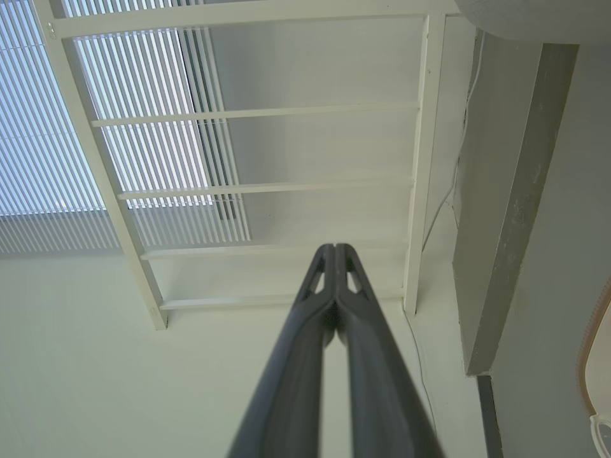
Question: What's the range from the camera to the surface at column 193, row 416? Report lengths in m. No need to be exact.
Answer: around 1.01m

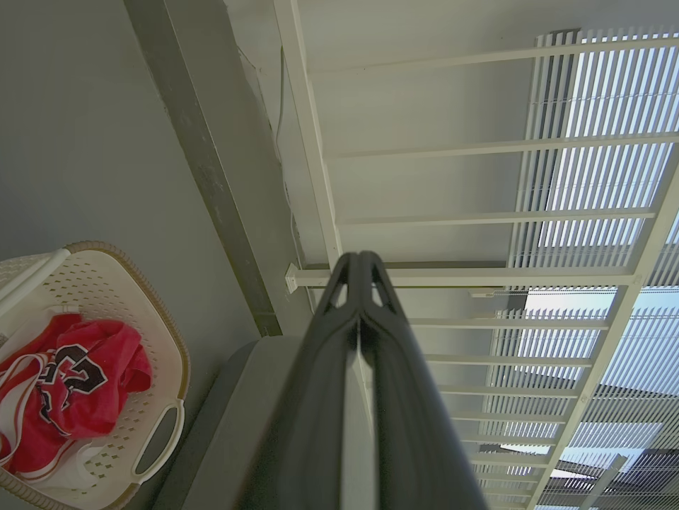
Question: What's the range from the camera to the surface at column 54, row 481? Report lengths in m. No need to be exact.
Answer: around 0.38m

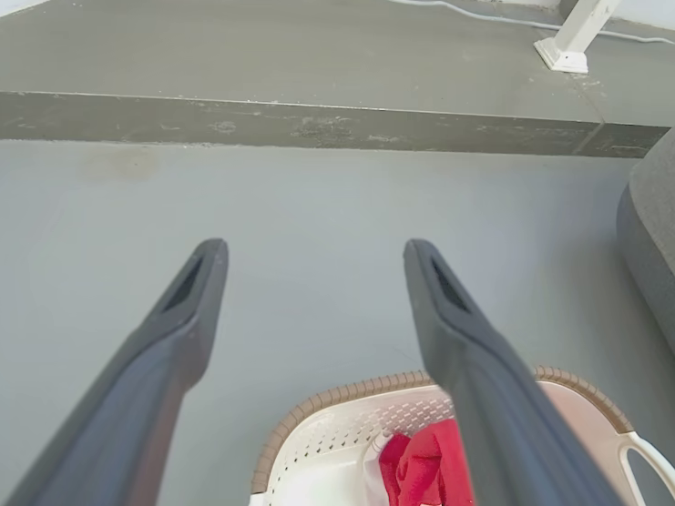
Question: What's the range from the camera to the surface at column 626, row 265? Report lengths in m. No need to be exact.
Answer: around 0.63m

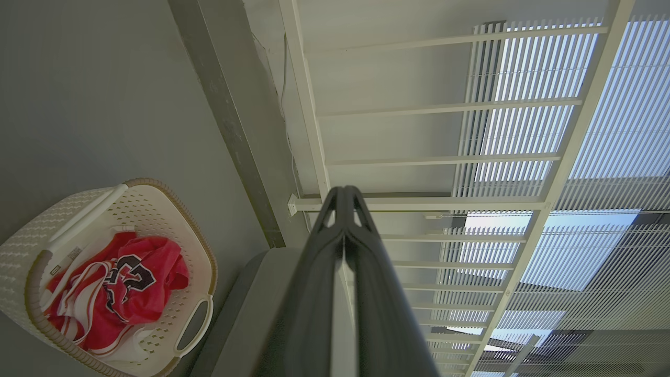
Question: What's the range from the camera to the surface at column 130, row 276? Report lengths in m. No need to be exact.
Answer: around 0.39m

